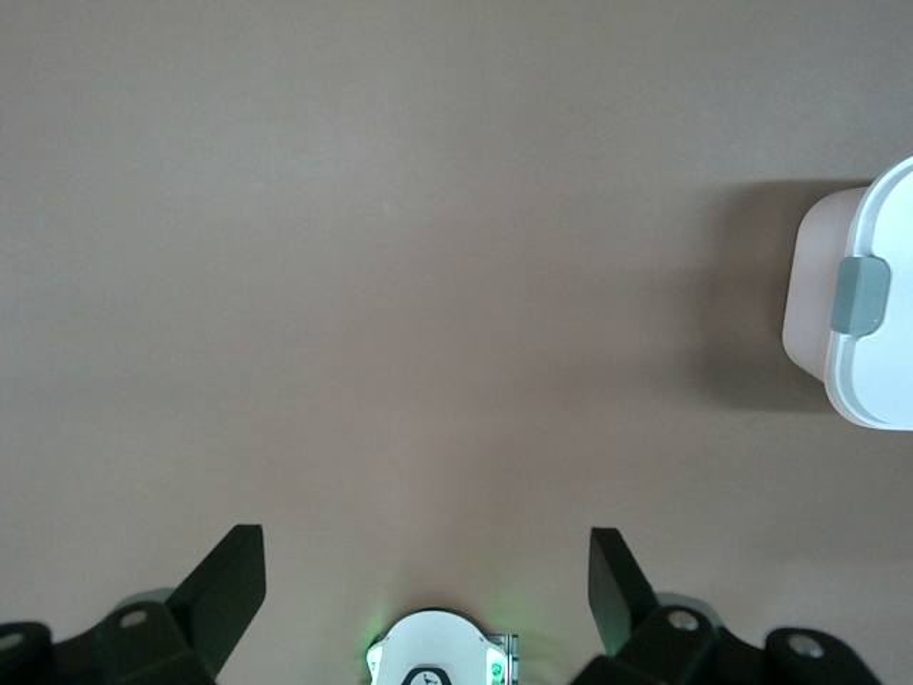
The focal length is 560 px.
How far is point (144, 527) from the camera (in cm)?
72.1
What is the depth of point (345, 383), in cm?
66.1
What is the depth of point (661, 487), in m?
0.676
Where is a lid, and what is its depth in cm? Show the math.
Pixel: (870, 353)
Endpoints: (869, 189), (869, 425)
Size in the image = 425 - 189 = 236 px
Physical size ≈ 20.6 cm
Depth = focal length × physical size / size in the image = 560 × 20.6 / 236 = 48.9 cm
